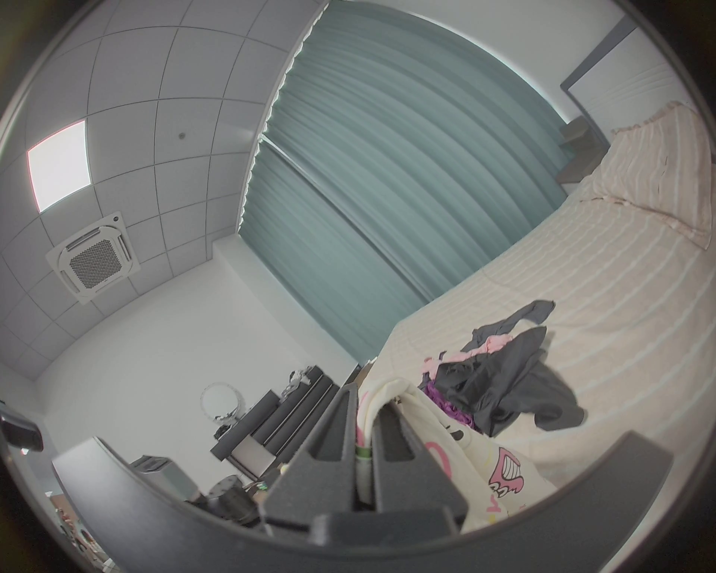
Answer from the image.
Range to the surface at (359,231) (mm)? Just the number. 1777
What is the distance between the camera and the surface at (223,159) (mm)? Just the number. 1646
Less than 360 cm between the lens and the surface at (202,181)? Yes.
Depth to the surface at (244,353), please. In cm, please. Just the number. 232.9
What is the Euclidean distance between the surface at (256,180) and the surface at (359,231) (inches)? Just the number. 62.1
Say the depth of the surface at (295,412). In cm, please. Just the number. 198.3
